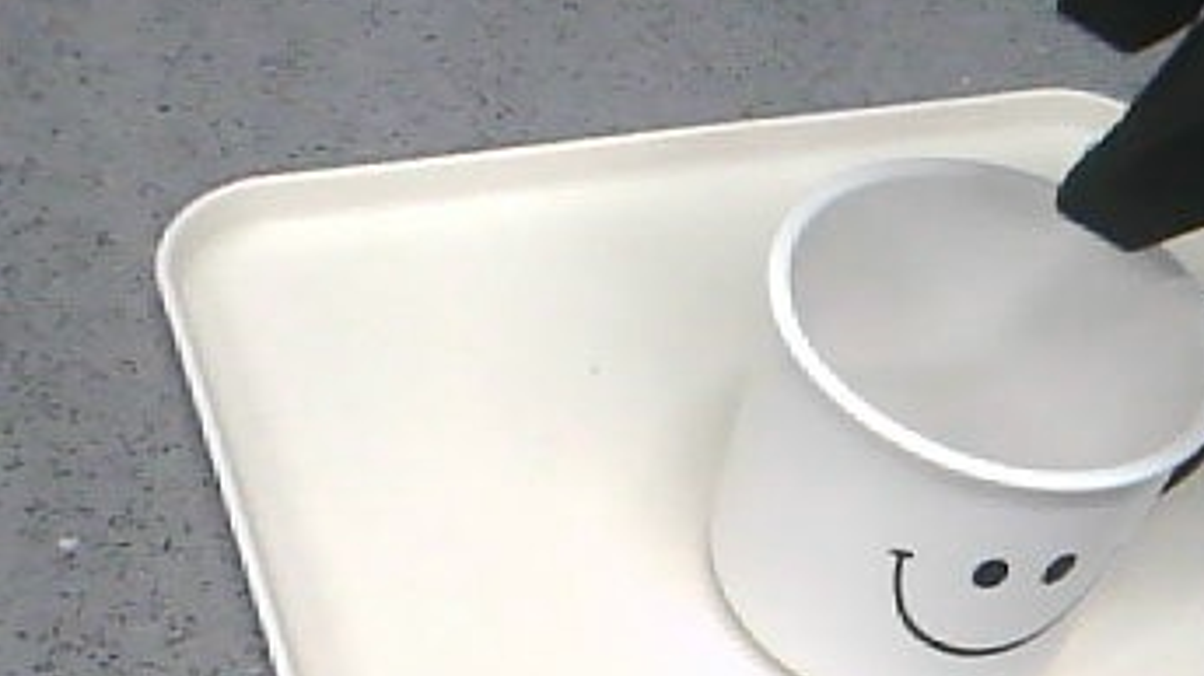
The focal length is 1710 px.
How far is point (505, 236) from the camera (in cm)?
45.3
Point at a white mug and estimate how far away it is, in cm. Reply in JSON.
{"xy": [985, 390], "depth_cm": 40.1}
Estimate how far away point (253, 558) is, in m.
0.357
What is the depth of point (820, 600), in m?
0.351
